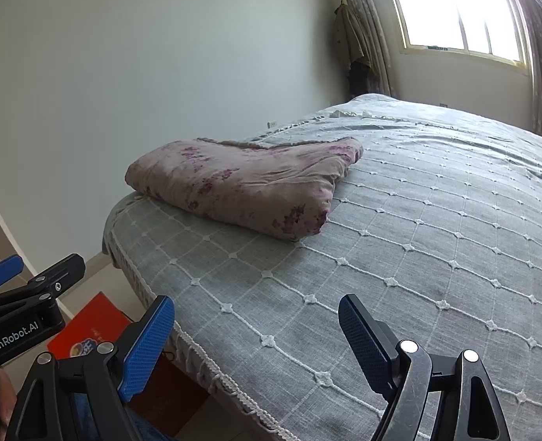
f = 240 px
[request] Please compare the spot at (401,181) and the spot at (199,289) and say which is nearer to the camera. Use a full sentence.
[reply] Looking at the spot at (401,181) and the spot at (199,289), the camera sits closer to the spot at (199,289).
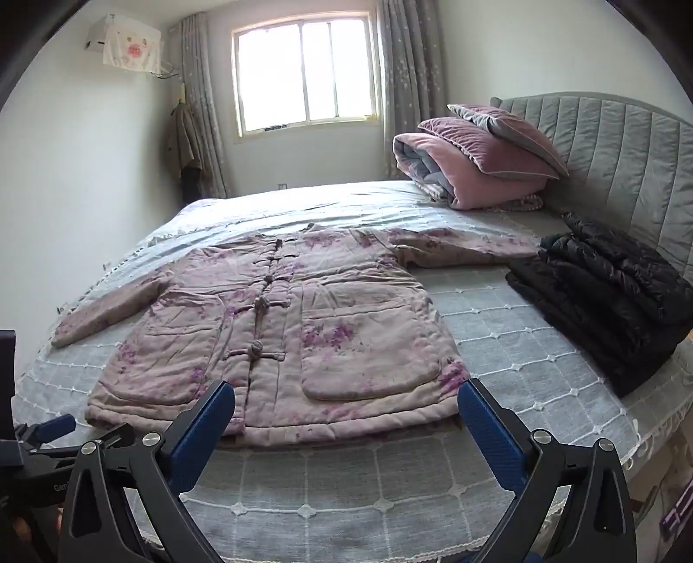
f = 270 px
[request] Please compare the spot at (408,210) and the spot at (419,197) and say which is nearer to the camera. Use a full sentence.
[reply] Looking at the spot at (408,210) and the spot at (419,197), the camera sits closer to the spot at (408,210).
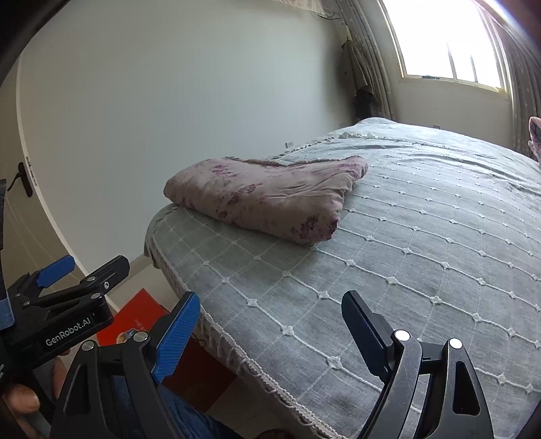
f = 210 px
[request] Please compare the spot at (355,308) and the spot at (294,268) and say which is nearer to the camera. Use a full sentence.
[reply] Looking at the spot at (355,308) and the spot at (294,268), the camera sits closer to the spot at (355,308).
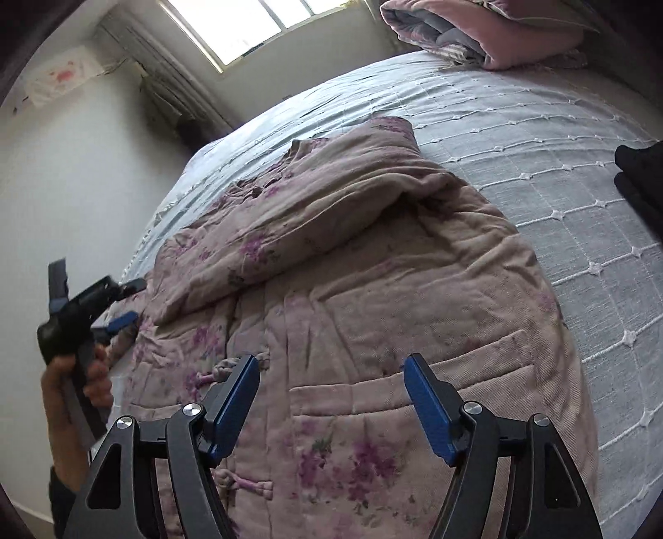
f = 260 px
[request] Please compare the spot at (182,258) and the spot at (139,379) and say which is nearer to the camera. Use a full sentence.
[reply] Looking at the spot at (182,258) and the spot at (139,379), the camera sits closer to the spot at (139,379).
